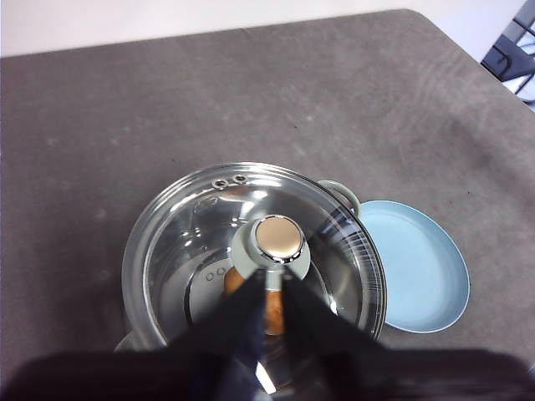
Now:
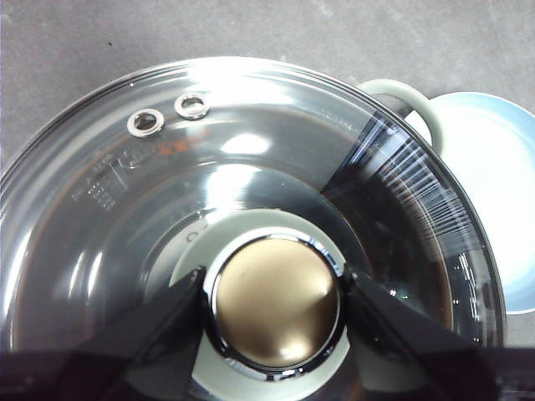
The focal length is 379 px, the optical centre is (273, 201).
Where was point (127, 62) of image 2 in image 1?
[183, 170]
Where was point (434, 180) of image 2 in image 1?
[348, 218]
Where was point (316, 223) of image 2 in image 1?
hidden
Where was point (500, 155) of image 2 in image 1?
[410, 240]
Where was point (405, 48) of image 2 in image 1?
[349, 175]
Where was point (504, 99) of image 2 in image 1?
[410, 207]
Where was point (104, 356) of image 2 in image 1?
on the gripper
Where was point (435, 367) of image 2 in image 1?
on the gripper
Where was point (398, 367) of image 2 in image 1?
on the gripper
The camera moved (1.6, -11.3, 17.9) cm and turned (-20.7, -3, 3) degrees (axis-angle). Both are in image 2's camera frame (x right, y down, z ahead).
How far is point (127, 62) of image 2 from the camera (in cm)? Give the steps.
Same point in image 1: (183, 170)
Lens distortion: small
Without the rotation = (183, 170) rotated by (20.7, 3, -3) degrees = (191, 28)
Disparity in x = 191 - 127 = 64 px
Pixels from centre = 191 - 273 = -82 px
Depth = (focal length · move right - pixels from centre · move ahead) / disparity = (379 · 1.6 - (-82) · 17.9) / 64 = (606.4 - (-1467.8)) / 64 = 2074.2 / 64 = 32.4 cm
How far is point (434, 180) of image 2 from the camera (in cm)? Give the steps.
Same point in image 1: (348, 218)
Lens distortion: small
Without the rotation = (348, 218) rotated by (20.7, 3, -3) degrees = (371, 71)
Disparity in y = 71 - 180 = -109 px
Pixels from centre = 71 - 201 = -130 px
Depth = (focal length · move down - pixels from centre · move ahead) / disparity = (379 · (-11.3) - (-130) · 17.9) / (-109) = (-4282.7 - (-2327)) / (-109) = -1955.7 / (-109) = 17.9 cm
